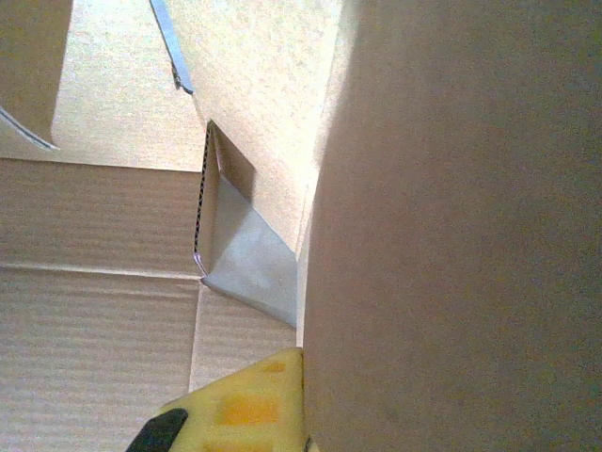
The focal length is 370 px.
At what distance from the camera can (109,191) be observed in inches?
6.70

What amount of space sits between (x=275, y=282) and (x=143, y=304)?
58mm

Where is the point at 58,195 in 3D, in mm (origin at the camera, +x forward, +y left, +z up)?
(171, 113, 16)

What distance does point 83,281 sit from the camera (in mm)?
162

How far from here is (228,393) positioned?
0.070 metres

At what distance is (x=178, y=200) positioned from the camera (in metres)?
0.168

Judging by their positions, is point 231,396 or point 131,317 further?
point 131,317

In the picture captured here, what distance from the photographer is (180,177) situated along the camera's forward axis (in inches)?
6.70

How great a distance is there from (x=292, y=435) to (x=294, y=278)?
0.101 meters

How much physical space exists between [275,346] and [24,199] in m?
0.135

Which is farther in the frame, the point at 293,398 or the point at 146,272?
the point at 146,272

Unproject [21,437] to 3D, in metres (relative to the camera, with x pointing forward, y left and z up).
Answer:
(0.149, 0.114, -0.084)

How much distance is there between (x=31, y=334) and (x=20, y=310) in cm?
1.2

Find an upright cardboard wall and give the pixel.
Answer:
[451, 245]

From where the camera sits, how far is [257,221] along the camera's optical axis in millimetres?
164

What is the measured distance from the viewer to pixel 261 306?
156 mm

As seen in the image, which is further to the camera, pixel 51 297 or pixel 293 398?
pixel 51 297

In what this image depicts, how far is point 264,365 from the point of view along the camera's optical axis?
0.081 m
